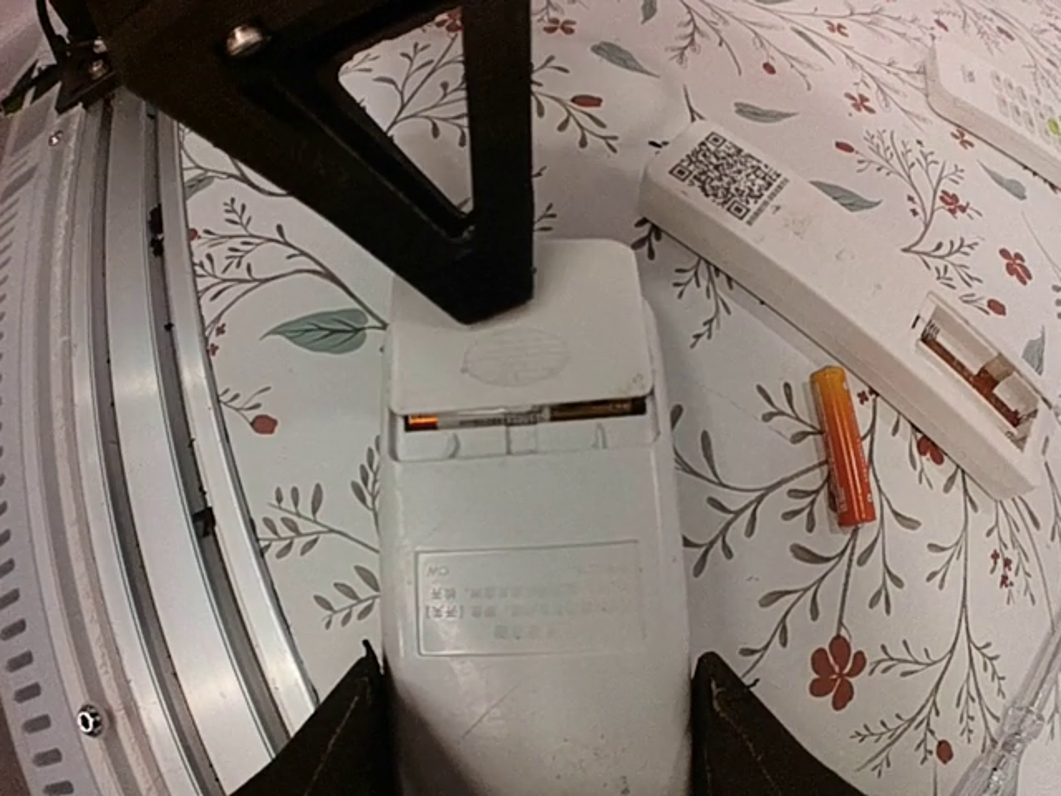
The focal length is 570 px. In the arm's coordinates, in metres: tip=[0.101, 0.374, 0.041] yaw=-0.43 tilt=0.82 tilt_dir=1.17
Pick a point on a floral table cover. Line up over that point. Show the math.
Floral table cover: pixel (889, 637)
Going straight down, the gripper lands at: (540, 684)
Offset right in the image ~ 0.092 m
Offset up in the image ~ -0.003 m
Image right, in the arm's axes = (cos(yaw), sin(yaw)) = (cos(-0.43), sin(-0.43)) = (0.909, -0.417)
Image up, in the arm's axes = (-sin(yaw), cos(yaw)) = (0.417, 0.909)
Move = offset right * image right + offset up * image up = 0.092 * (0.909, -0.417) + (-0.003) * (0.417, 0.909) = (0.082, -0.041) m
Target = tip + move = (0.101, 0.374) + (0.082, -0.041) = (0.183, 0.333) m
Distance to move = sqrt(0.082**2 + (-0.041)**2) = 0.092 m
Lined up to begin with (within 0.02 m)? 0.092 >= 0.02, so no
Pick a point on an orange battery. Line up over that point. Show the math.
Orange battery: pixel (849, 473)
Going straight down, the gripper lands at: (540, 684)
Offset right in the image ~ 0.079 m
Offset up in the image ~ 0.042 m
Image right, in the arm's axes = (cos(yaw), sin(yaw)) = (cos(-0.43), sin(-0.43)) = (0.909, -0.417)
Image up, in the arm's axes = (-sin(yaw), cos(yaw)) = (0.417, 0.909)
Move = offset right * image right + offset up * image up = 0.079 * (0.909, -0.417) + 0.042 * (0.417, 0.909) = (0.089, 0.005) m
Target = tip + move = (0.101, 0.374) + (0.089, 0.005) = (0.190, 0.379) m
Distance to move = sqrt(0.089**2 + 0.005**2) = 0.089 m
Lined up to begin with (within 0.02 m)? 0.089 >= 0.02, so no
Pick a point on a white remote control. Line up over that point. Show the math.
White remote control: pixel (985, 98)
Going straight down, the gripper lands at: (540, 684)
Offset right in the image ~ 0.207 m
Offset up in the image ~ 0.198 m
Image right, in the arm's axes = (cos(yaw), sin(yaw)) = (cos(-0.43), sin(-0.43)) = (0.909, -0.417)
Image up, in the arm's axes = (-sin(yaw), cos(yaw)) = (0.417, 0.909)
Move = offset right * image right + offset up * image up = 0.207 * (0.909, -0.417) + 0.198 * (0.417, 0.909) = (0.271, 0.094) m
Target = tip + move = (0.101, 0.374) + (0.271, 0.094) = (0.372, 0.468) m
Distance to move = sqrt(0.271**2 + 0.094**2) = 0.287 m
Lined up to begin with (within 0.02 m)? 0.287 >= 0.02, so no
